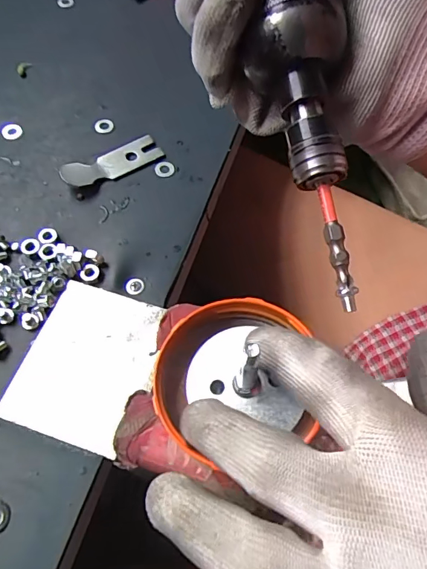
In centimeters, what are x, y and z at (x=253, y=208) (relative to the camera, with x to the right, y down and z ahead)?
(3.2, -6.1, 35.7)

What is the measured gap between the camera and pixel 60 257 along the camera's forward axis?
23.7cm

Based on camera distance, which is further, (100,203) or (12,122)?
(12,122)

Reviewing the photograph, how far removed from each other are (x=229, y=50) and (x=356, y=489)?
14.6 centimetres

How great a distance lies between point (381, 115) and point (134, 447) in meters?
0.160

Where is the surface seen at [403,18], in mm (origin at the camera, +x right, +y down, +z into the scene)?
(67, -94, 156)

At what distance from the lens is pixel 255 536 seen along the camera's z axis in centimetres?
11.3

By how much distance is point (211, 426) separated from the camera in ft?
0.462

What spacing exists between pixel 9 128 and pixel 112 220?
0.101 m

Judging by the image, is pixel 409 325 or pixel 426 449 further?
pixel 409 325

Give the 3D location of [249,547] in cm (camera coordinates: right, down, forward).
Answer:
(0.9, 6.7, 11.1)

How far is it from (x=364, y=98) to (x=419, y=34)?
0.091ft

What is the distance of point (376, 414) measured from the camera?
125 millimetres

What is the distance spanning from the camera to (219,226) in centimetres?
36.7

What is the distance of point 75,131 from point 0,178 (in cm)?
5.8

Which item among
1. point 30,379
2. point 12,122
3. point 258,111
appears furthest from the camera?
point 12,122

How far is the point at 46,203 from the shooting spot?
0.857 ft

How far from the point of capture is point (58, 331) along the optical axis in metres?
0.220

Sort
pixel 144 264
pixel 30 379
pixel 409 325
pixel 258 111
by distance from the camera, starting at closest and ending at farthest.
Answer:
pixel 258 111 → pixel 30 379 → pixel 144 264 → pixel 409 325

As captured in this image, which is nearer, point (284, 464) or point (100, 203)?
point (284, 464)

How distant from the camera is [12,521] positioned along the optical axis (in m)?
0.184

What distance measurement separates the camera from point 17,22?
34.0 centimetres

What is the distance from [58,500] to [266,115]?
0.610 feet
